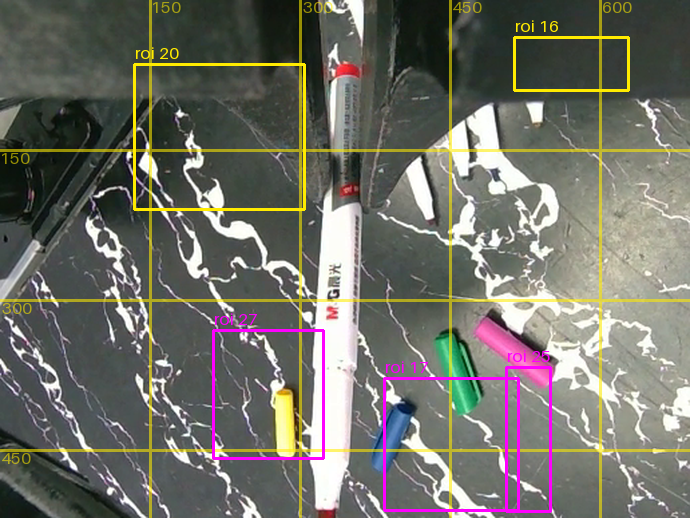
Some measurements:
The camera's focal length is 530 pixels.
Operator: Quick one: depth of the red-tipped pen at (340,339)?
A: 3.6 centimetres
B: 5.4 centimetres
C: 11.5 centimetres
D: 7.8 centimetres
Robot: C: 11.5 centimetres
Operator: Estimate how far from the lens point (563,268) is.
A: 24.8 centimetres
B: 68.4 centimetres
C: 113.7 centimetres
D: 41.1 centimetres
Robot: A: 24.8 centimetres
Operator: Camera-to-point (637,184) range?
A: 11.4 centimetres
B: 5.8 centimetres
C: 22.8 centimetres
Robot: C: 22.8 centimetres
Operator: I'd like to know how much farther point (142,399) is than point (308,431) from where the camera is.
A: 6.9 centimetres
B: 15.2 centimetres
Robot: A: 6.9 centimetres
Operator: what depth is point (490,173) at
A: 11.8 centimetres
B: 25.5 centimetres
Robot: B: 25.5 centimetres
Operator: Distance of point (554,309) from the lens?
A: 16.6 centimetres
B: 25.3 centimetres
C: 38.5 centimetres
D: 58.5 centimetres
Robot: B: 25.3 centimetres
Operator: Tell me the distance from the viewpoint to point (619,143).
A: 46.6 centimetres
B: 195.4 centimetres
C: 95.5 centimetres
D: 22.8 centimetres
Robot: D: 22.8 centimetres
